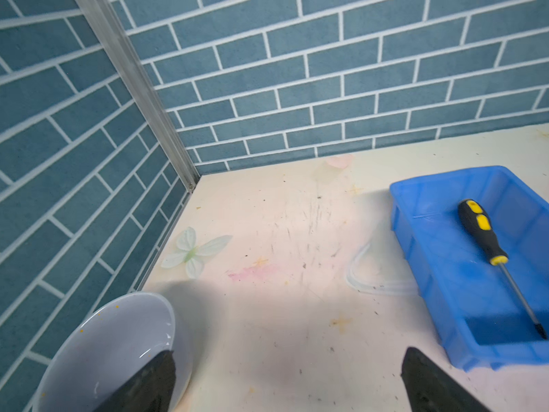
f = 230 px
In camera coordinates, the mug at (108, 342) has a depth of 0.26 m.
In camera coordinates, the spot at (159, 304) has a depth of 0.25 m.
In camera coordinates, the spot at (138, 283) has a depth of 0.43 m.
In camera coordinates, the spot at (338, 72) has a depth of 0.42 m.
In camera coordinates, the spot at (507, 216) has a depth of 0.25 m.
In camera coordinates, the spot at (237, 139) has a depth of 0.54 m.
